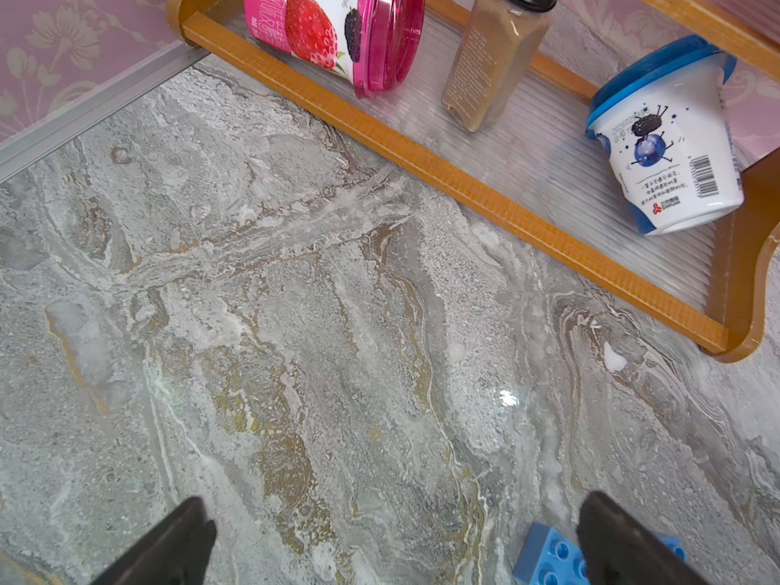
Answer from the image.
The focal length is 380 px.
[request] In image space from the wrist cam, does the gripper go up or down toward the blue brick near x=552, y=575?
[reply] Down
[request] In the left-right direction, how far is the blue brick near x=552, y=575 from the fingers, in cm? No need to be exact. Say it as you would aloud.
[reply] Eight centimetres to the right
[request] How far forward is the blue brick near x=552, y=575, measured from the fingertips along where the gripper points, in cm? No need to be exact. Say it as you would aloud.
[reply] Six centimetres
